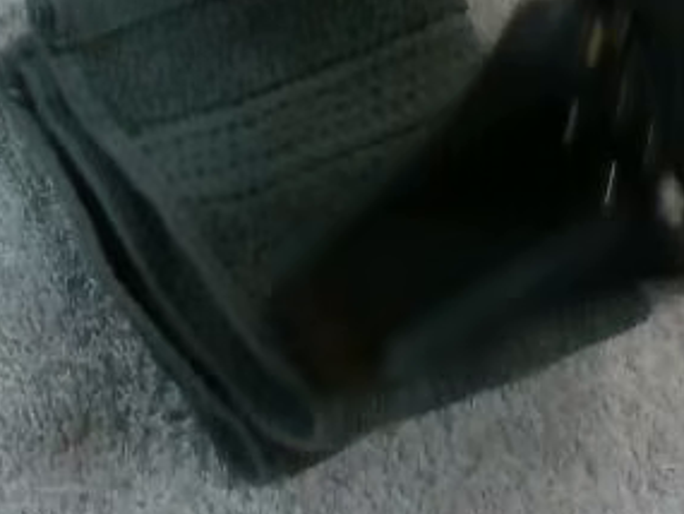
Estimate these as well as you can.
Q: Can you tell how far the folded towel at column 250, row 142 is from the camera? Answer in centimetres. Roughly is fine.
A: approx. 39cm
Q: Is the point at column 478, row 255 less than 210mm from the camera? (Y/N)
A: N
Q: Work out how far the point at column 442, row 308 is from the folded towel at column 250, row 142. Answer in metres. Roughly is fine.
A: approx. 0.12m
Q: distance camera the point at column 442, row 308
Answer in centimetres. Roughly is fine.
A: approx. 29cm
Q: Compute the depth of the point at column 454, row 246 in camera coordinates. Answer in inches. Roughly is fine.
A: approx. 12in
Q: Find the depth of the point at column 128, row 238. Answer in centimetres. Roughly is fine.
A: approx. 37cm
